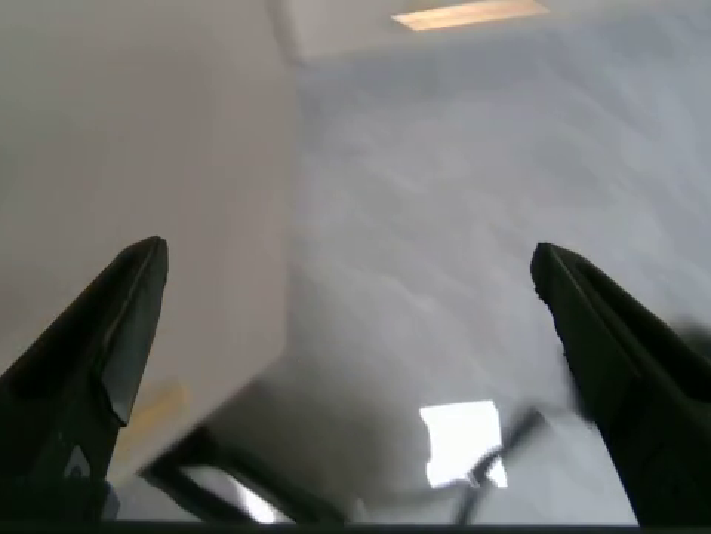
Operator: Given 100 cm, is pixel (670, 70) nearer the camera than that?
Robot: Yes.
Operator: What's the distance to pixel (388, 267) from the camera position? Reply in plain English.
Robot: Roughly 74.5 cm from the viewpoint.
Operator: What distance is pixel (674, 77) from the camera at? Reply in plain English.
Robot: 76.8 cm, roughly.
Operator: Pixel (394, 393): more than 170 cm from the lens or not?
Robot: No.
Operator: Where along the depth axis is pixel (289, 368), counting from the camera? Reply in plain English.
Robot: Roughly 73.5 cm from the viewpoint.
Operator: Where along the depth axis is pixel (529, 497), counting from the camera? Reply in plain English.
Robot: About 70.3 cm from the camera.
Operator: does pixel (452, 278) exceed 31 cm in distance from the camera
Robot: Yes.
